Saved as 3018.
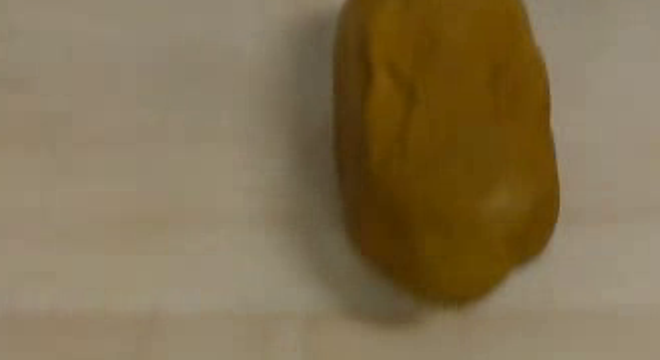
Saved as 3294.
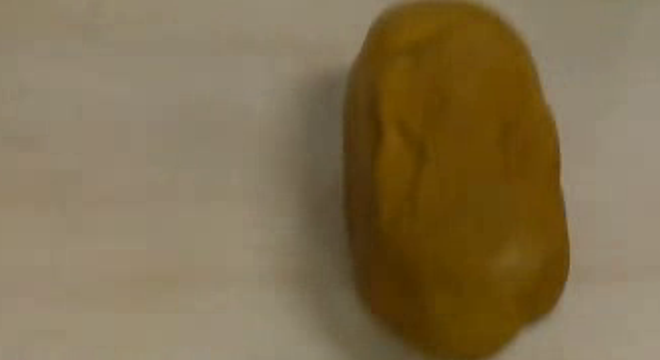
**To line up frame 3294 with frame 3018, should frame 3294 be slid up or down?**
up

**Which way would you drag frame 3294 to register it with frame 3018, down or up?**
up

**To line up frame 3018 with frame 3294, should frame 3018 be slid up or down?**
down

